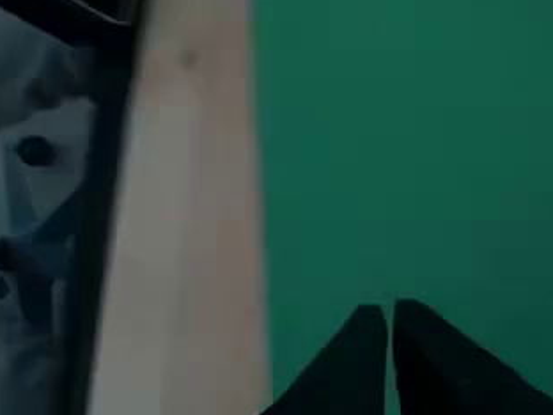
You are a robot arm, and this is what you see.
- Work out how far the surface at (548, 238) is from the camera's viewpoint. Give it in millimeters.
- I'd estimate 136mm.
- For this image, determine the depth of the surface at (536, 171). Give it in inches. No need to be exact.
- It's about 6in away.
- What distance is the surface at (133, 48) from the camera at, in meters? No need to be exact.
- Roughly 0.23m.
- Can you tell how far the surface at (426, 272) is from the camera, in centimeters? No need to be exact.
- Looks like 15cm.
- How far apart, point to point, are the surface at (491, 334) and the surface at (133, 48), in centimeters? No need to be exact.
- ~17cm
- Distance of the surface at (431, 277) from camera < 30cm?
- yes
